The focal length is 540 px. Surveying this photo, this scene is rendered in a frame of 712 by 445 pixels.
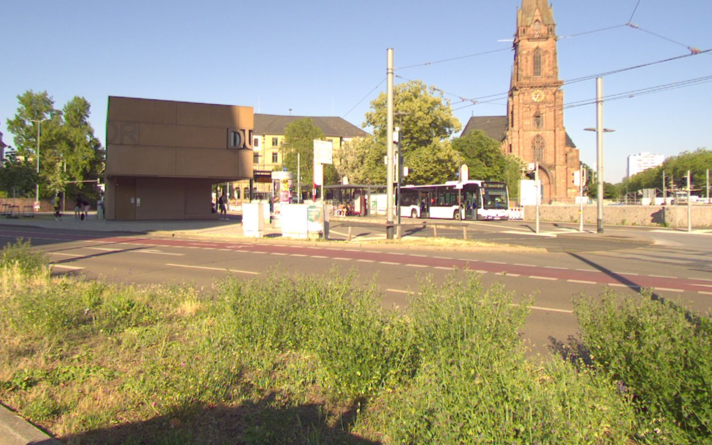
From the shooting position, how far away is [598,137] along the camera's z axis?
25602mm

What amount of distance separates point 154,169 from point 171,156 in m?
1.36

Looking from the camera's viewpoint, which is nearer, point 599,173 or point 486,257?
point 486,257

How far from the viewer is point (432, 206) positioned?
4274 cm

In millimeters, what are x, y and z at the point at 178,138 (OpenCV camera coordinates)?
(-11288, -5147, 33094)

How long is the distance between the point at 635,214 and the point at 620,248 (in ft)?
69.1

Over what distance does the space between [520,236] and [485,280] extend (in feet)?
55.2

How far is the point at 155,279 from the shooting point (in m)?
10.4

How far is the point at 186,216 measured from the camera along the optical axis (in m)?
37.3

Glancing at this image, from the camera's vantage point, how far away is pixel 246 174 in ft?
115

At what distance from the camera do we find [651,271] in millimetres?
12474

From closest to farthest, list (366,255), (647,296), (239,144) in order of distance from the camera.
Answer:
(647,296)
(366,255)
(239,144)

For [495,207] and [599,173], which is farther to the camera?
[495,207]

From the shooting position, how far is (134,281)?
33.5 ft

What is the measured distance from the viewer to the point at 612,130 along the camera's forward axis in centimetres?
2584

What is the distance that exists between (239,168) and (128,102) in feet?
26.1

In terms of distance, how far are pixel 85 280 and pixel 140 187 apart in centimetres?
2677

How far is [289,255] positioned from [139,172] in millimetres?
20919

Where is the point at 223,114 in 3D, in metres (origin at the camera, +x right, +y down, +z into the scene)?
(-8.74, -6.88, 34.28)

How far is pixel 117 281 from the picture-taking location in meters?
10.4

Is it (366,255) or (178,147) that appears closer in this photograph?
(366,255)

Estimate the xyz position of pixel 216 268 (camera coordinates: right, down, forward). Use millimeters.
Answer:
(-3233, 1027, 12288)

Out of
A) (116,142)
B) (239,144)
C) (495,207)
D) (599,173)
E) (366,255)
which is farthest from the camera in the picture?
(495,207)
